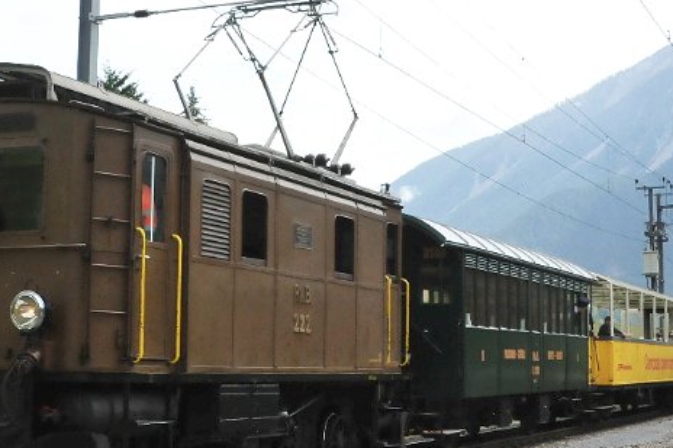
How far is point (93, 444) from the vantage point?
30.2 feet

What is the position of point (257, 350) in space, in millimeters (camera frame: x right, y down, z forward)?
(-780, 1243, 11678)

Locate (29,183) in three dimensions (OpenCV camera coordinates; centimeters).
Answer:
(-255, -34, 979)

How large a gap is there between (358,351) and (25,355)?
18.4 ft

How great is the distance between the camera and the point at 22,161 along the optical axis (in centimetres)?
985

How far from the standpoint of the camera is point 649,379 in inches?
1097

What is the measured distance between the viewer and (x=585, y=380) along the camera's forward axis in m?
23.3

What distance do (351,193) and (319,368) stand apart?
232cm

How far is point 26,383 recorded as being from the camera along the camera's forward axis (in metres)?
9.31

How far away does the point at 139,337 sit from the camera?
967cm

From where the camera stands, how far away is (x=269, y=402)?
11887mm

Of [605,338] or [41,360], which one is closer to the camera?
[41,360]

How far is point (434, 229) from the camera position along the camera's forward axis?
17.3 metres

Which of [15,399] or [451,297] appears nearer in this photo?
[15,399]

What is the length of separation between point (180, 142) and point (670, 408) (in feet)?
79.0

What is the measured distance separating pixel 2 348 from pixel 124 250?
49.3 inches

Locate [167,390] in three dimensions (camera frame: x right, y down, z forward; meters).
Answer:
(-1.48, 1.46, 10.37)

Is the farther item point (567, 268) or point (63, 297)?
point (567, 268)

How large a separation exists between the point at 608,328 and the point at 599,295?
797 millimetres

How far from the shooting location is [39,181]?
973cm

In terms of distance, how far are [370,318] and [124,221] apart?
529 cm

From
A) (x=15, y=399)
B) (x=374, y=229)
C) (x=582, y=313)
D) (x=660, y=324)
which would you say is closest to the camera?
(x=15, y=399)

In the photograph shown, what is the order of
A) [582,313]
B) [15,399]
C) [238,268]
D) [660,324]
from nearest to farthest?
[15,399], [238,268], [582,313], [660,324]
